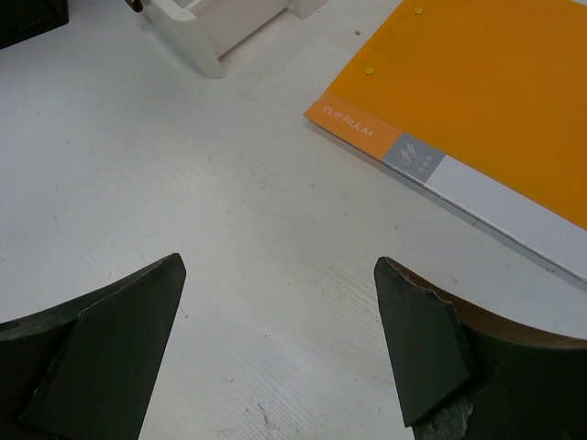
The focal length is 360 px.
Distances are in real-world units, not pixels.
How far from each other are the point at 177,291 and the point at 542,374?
0.13 metres

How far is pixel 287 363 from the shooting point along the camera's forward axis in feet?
0.92

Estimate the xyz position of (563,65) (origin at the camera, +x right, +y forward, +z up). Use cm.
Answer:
(23.9, 31.5, 14.2)

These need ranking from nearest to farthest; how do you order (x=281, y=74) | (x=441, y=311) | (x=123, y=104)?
(x=441, y=311), (x=281, y=74), (x=123, y=104)

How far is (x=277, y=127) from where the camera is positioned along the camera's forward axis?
0.35 metres

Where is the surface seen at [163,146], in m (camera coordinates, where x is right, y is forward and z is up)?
(-0.135, 0.371, 0.082)

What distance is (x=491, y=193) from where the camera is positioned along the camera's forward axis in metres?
0.28

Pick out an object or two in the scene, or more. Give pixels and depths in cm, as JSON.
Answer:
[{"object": "orange clip file", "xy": [495, 82], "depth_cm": 31.8}, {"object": "bare desk", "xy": [184, 165], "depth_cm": 35.8}]

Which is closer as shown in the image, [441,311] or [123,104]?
[441,311]

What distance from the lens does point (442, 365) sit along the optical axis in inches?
3.34

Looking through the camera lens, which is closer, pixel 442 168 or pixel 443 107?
pixel 442 168

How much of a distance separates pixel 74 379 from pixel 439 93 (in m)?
0.34

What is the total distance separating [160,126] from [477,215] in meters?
0.32

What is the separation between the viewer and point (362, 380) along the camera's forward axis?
26.8cm

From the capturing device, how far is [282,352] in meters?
0.28

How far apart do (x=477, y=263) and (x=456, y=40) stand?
0.21 metres

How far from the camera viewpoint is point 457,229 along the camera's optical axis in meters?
0.29

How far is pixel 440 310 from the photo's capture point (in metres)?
0.09
